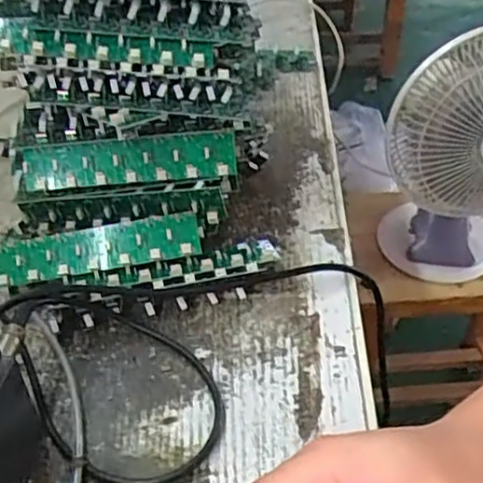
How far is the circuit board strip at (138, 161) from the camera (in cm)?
43.5
